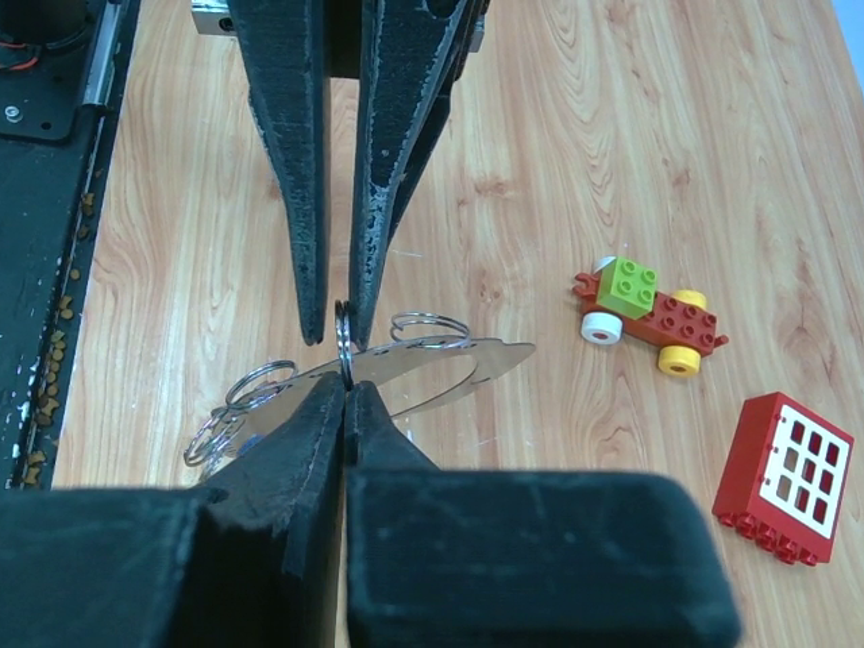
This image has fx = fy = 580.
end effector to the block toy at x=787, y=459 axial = 0.097 m
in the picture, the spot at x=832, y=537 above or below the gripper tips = Below
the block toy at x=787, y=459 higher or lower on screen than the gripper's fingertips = Lower
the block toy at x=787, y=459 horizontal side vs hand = Right
